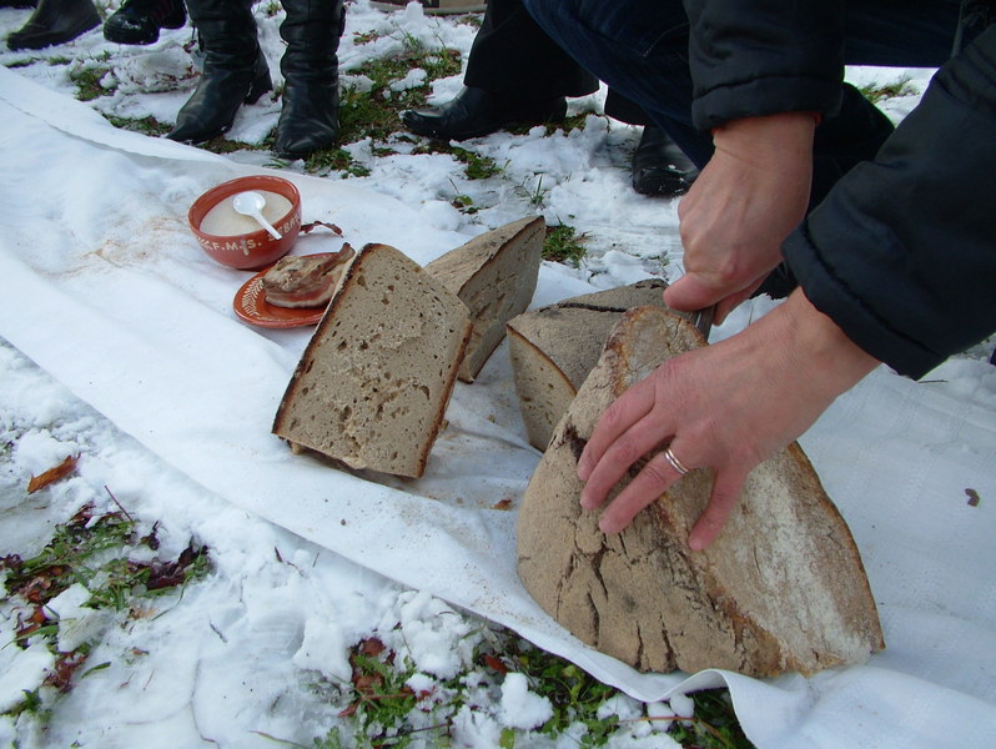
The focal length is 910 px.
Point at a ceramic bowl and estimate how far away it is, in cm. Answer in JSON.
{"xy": [253, 240], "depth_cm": 106.6}
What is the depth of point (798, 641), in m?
0.648
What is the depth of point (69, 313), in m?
0.992
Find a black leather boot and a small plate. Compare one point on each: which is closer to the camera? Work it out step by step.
Black leather boot: pixel (481, 115), depth: about 142.7 cm
Small plate: pixel (268, 312), depth: about 100.3 cm
Comparison: 100.3 < 142.7
Closer: small plate
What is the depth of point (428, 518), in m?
0.767
